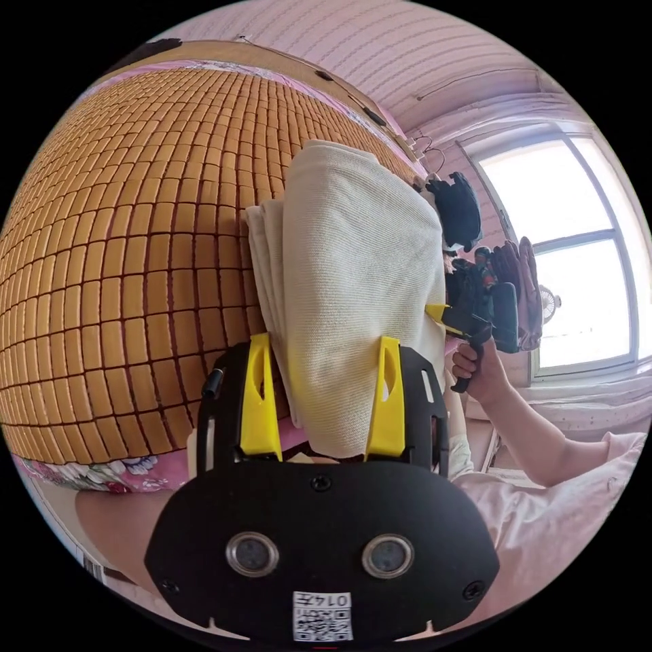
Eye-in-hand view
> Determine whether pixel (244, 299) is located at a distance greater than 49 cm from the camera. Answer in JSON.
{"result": false}
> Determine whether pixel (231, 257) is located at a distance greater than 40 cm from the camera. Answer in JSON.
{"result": false}
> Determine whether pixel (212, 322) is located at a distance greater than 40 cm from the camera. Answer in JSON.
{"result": false}
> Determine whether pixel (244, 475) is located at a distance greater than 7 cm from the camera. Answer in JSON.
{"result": false}
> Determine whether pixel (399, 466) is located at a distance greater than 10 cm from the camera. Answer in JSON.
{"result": false}
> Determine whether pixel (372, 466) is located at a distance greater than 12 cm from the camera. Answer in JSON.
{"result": false}
